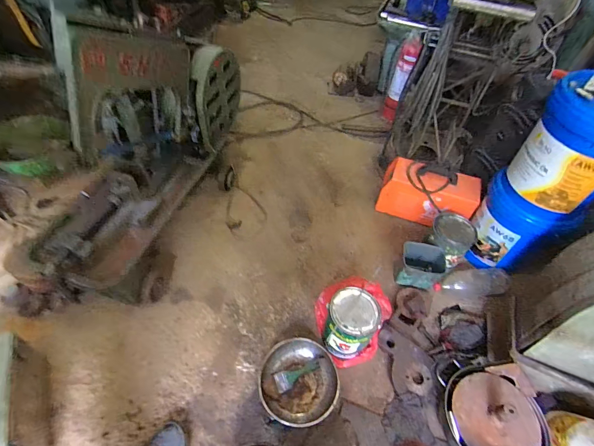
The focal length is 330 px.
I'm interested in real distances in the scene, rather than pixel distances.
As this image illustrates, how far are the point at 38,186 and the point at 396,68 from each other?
211.6cm

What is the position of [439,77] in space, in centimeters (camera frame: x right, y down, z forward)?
(58.1, -59.3, 134.4)

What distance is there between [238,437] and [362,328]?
49.6 centimetres

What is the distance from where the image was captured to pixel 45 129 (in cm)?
159.6

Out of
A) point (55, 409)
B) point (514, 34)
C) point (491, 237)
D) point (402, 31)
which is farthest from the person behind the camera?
point (402, 31)

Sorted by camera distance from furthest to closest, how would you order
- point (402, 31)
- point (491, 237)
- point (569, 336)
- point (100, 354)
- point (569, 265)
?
point (402, 31) → point (491, 237) → point (100, 354) → point (569, 265) → point (569, 336)

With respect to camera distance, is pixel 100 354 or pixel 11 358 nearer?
pixel 11 358

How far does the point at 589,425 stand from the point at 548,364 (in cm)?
16.3

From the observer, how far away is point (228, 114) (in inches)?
58.77

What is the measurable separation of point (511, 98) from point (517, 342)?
1.133m

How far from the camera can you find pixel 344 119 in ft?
7.463

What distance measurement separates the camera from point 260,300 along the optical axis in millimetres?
1307

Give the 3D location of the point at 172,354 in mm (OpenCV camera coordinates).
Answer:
(-423, 447, 1146)

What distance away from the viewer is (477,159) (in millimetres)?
1614

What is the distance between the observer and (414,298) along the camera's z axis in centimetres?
129.5

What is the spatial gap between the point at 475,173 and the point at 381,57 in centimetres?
130.0

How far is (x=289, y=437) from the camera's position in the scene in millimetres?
996

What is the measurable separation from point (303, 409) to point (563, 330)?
779 millimetres

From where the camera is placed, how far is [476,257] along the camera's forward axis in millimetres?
1400

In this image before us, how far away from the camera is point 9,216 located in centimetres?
148.8

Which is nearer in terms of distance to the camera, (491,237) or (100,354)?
(100,354)

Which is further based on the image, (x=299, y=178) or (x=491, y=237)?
(x=299, y=178)

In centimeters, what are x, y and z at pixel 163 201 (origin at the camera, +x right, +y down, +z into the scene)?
(-47.6, -7.8, 121.1)
